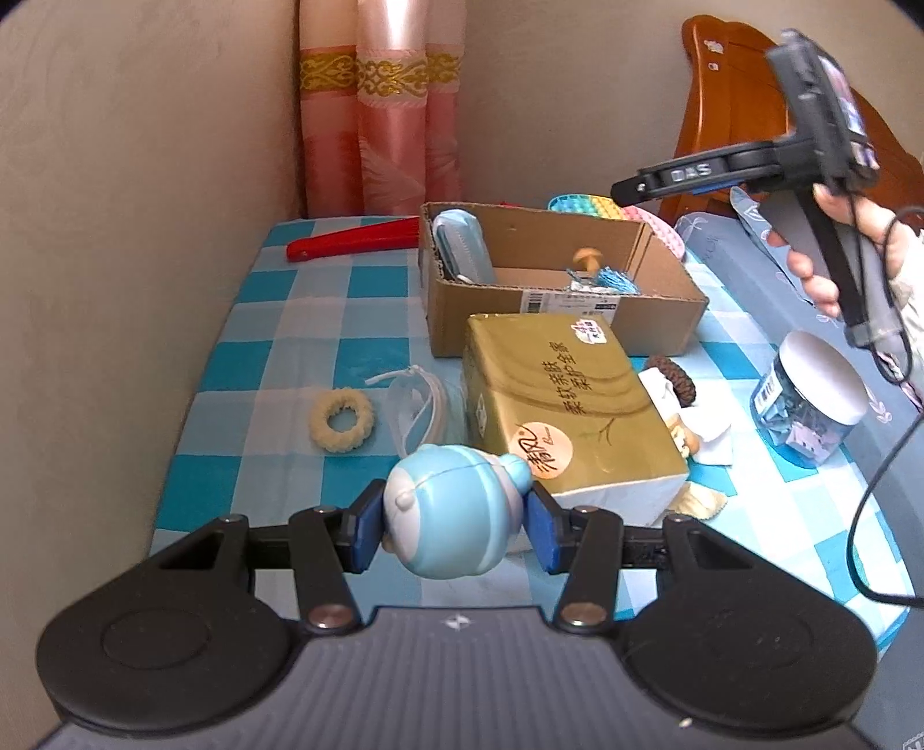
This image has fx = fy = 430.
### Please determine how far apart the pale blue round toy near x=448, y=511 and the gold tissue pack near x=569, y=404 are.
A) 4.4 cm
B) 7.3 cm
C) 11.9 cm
C)

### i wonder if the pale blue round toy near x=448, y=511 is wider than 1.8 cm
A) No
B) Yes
B)

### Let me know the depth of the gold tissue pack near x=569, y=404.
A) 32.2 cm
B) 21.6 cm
B)

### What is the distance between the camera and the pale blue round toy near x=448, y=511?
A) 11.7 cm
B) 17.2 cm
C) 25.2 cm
A)

